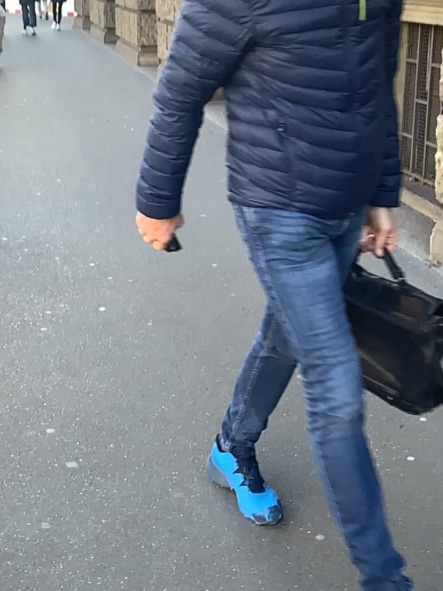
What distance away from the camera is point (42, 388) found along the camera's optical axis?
11.0 ft

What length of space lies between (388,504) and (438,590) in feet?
1.24

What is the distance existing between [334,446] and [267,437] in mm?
892

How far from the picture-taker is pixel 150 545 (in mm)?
2513

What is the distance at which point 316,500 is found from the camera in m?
2.70

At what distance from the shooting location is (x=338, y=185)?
2163 mm

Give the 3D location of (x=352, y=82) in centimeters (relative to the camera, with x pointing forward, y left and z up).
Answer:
(211, -30, 48)

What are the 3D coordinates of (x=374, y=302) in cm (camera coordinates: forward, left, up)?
(245, -39, -2)

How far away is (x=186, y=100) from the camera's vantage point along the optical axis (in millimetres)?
2090

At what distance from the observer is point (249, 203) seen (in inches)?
82.7

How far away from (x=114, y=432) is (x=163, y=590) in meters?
0.79

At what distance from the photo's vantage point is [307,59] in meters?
2.01

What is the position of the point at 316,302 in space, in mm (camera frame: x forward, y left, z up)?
(2134, -210, -15)

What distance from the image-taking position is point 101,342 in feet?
12.3

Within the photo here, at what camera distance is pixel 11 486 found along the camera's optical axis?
2755 millimetres
